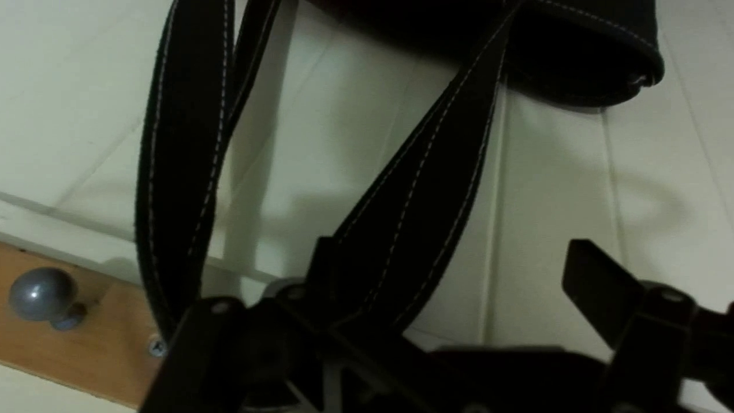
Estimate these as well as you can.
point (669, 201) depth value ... 12 inches
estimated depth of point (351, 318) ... 4 inches
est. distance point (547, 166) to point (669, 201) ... 4 inches
